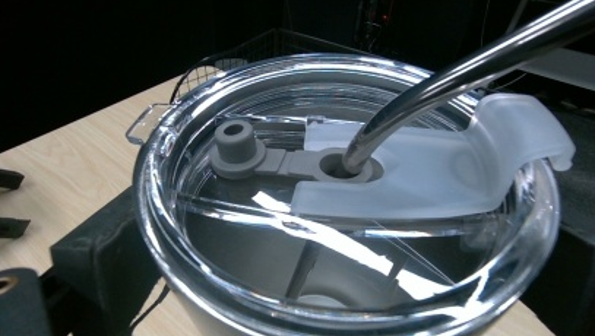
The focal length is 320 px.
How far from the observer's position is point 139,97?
60.9 centimetres

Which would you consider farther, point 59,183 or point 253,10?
point 253,10

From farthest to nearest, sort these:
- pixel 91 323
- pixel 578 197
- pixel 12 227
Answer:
1. pixel 578 197
2. pixel 12 227
3. pixel 91 323

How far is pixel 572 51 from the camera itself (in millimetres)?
1511

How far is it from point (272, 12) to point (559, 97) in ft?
5.670

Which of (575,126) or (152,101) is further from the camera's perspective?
(575,126)

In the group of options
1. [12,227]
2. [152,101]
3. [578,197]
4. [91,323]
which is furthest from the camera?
[578,197]

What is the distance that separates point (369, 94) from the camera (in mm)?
123

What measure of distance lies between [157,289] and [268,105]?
287mm

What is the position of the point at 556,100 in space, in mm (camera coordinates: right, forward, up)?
(1538, 1869, 404)

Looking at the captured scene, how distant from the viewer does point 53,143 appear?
1.655ft

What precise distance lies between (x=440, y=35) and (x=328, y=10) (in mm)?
591

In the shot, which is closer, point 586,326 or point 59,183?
point 586,326

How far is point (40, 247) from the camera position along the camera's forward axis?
1.200 ft

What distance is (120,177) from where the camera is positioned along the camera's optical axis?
449mm

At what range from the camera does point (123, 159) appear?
1.561 ft

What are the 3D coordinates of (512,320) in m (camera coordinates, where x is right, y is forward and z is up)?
(0.211, 0.311, -0.150)

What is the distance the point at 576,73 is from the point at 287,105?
2023 mm

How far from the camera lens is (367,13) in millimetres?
1818

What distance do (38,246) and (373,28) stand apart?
1.917 metres

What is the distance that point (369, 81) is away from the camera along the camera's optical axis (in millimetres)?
121

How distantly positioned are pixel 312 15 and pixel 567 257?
1.777 metres

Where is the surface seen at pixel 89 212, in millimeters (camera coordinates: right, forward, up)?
(-264, 403, -57)
